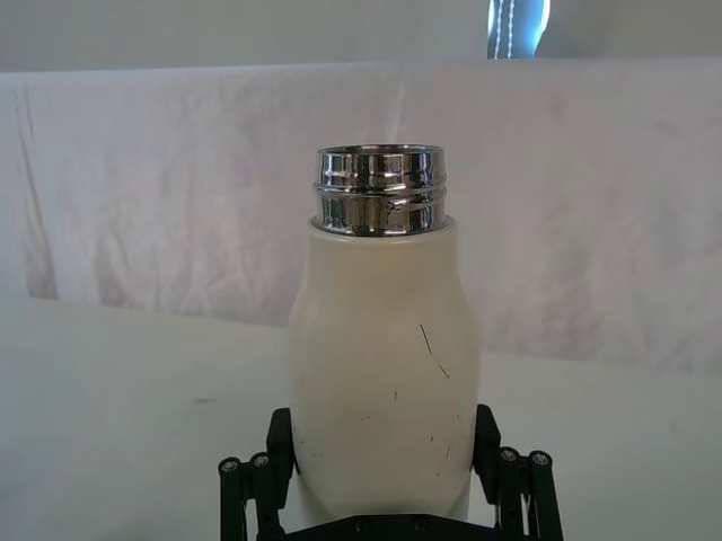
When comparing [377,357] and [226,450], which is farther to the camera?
[226,450]

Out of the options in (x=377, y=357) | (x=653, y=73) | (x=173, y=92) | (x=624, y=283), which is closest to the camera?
(x=377, y=357)

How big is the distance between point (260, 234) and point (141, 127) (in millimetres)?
213

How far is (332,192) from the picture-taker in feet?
0.422

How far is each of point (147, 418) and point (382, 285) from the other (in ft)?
1.102

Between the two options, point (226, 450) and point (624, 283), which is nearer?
point (226, 450)

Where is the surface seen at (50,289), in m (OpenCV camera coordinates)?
(-0.508, 0.019, 0.710)

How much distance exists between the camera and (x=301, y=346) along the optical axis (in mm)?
142

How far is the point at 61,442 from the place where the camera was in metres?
0.348

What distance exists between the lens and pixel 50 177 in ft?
2.118

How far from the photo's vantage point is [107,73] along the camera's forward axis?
1.908ft

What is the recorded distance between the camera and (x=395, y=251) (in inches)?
4.93

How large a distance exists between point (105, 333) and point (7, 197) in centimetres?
33.1

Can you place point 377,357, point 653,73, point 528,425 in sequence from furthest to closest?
point 653,73 > point 528,425 > point 377,357

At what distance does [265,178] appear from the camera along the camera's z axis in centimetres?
56.3

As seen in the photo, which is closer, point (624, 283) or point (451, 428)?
point (451, 428)

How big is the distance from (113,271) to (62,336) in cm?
16.3

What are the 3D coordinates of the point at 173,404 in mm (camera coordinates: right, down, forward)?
(-173, 114, 399)

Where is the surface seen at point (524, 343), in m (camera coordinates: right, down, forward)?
(0.194, 0.080, 0.542)

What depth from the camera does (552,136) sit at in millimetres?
472

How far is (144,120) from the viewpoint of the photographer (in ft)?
1.908

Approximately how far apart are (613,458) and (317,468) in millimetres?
286

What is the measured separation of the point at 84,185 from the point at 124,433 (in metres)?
0.433
